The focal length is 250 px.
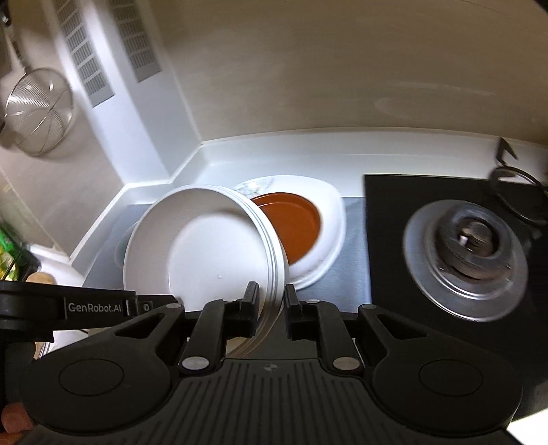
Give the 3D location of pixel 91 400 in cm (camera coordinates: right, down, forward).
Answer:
(-3.8, 3.6, 3.6)

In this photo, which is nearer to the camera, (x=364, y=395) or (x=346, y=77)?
(x=364, y=395)

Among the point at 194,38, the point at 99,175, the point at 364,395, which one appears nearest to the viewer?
the point at 364,395

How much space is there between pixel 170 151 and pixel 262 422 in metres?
0.55

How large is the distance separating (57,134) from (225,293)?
46.4cm

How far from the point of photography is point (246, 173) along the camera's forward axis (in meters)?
0.55

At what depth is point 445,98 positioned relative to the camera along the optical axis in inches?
14.47

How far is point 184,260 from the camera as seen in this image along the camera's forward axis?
0.19 meters

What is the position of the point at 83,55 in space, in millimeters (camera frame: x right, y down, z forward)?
(-355, -330, 308)

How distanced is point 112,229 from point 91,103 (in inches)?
11.16

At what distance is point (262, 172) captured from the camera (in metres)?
0.54

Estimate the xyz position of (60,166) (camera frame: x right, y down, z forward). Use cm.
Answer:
(-41.8, -12.4, 37.7)

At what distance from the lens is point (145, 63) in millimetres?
393

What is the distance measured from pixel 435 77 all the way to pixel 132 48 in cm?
57.2

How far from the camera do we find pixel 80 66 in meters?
0.33

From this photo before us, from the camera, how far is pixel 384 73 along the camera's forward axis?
37.9 cm

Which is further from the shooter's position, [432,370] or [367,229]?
[367,229]

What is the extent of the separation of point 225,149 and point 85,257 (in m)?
0.40

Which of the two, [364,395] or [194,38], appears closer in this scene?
[364,395]

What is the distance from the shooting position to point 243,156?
0.59 meters

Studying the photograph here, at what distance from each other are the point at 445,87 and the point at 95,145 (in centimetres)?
73.0

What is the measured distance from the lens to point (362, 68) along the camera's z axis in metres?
0.39

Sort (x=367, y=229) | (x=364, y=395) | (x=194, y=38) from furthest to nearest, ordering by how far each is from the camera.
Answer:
(x=194, y=38)
(x=367, y=229)
(x=364, y=395)
